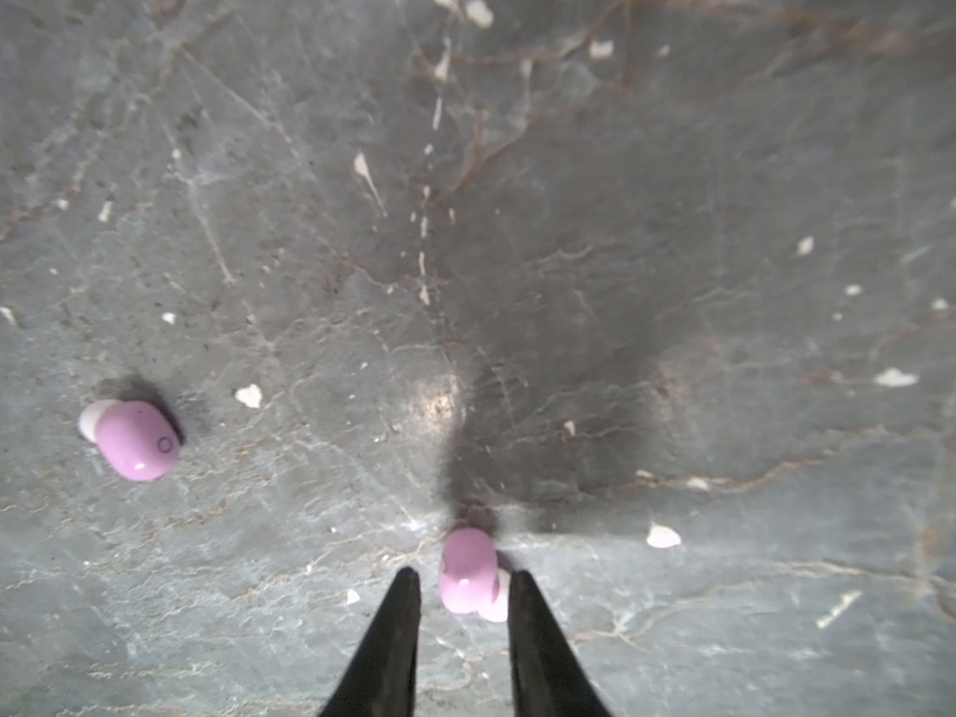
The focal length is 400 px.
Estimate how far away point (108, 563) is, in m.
0.155
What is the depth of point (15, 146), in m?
0.094
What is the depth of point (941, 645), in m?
0.097
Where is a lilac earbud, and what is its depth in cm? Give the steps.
Location: (129, 429)
Endpoints: (100, 400), (166, 471)
Size in pixels = √((166 − 100)² + (471 − 400)²) = 97 px
Real size ≈ 2.7 cm
Distance from the camera = focal length × real size / size in pixels = 400 × 2.7 / 97 = 11.1 cm
